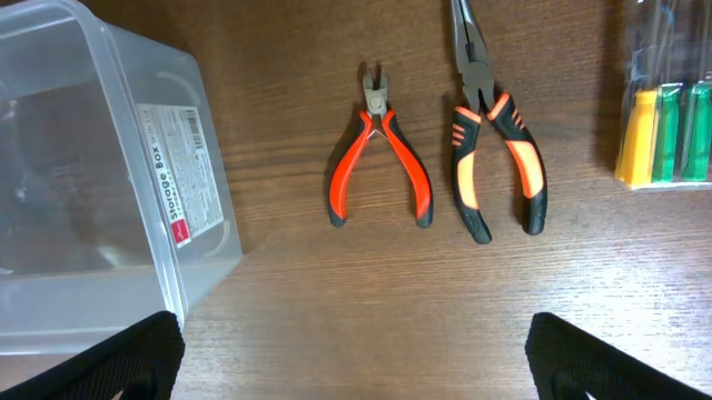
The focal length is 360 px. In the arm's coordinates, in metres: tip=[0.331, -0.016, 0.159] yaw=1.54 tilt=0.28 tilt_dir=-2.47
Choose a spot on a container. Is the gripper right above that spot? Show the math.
Container: at (119, 239)
Where the gripper would land: (397, 198)
Offset right in the image ≈ -0.240 m
Offset up in the image ≈ -0.048 m
Image right, in the arm's axes = (cos(yaw), sin(yaw)) = (cos(1.54), sin(1.54)) = (0.031, 1.000)
Image up, in the arm's axes = (-sin(yaw), cos(yaw)) = (-1.000, 0.031)
Move = offset right × image right + offset up × image up = -0.240 × (0.031, 1.000) + (-0.048) × (-1.000, 0.031) = (0.041, -0.241) m
Goal = tip + move = (0.331, -0.016) + (0.041, -0.241) = (0.372, -0.257) m
Distance to move = √(0.041² + (-0.241)²) = 0.244 m
Lined up (within 0.02 m)? 0.244 ≥ 0.02, so no
